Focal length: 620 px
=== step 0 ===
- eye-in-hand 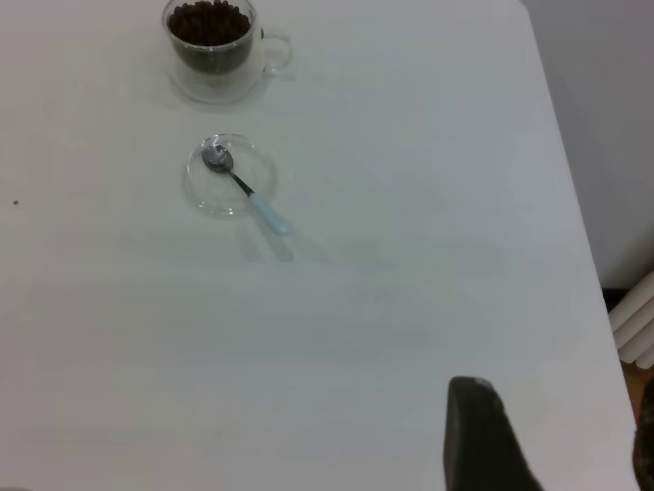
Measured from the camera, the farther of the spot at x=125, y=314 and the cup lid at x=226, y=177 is the cup lid at x=226, y=177.
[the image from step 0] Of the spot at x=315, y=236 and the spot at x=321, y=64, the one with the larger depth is the spot at x=321, y=64.
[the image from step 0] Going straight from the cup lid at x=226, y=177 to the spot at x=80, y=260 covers fifteen centimetres.
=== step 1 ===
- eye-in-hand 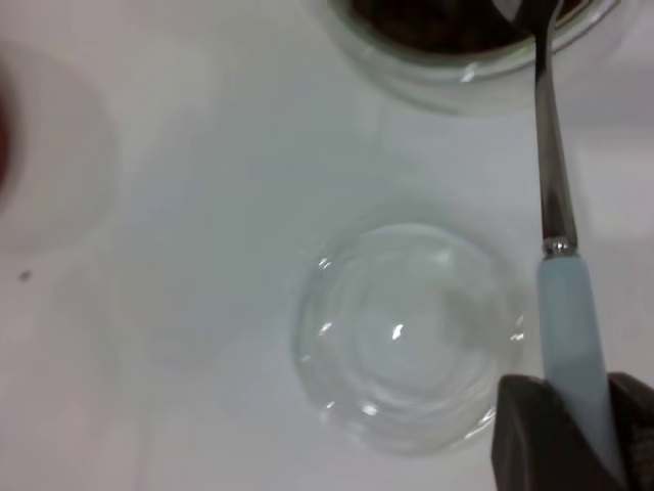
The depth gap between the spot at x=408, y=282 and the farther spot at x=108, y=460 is five centimetres.
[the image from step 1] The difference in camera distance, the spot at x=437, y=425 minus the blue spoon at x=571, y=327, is fifteen centimetres.
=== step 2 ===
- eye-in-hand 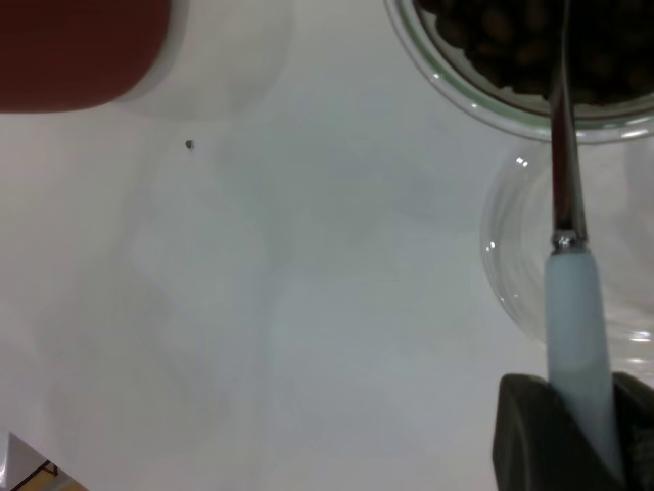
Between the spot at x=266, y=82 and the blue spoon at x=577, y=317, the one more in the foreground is the blue spoon at x=577, y=317.
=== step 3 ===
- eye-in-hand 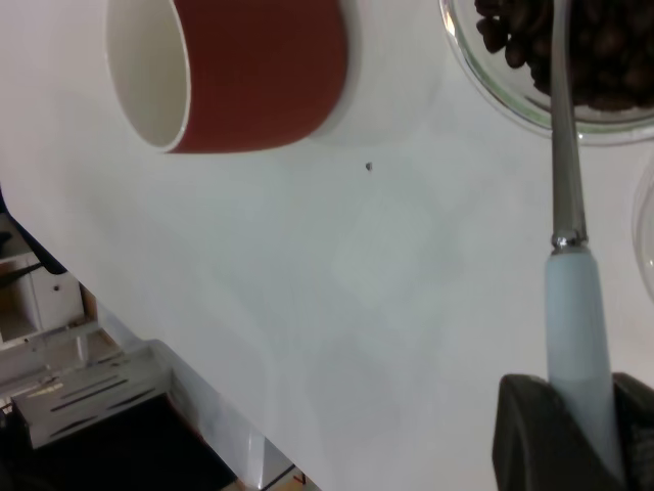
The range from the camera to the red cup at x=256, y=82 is twenty-seven centimetres.
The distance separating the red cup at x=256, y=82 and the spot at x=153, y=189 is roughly twenty-six centimetres.
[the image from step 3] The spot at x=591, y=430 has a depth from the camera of eleven centimetres.
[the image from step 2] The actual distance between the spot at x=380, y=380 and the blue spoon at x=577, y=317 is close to sixteen centimetres.
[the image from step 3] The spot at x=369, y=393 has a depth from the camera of thirty-six centimetres.
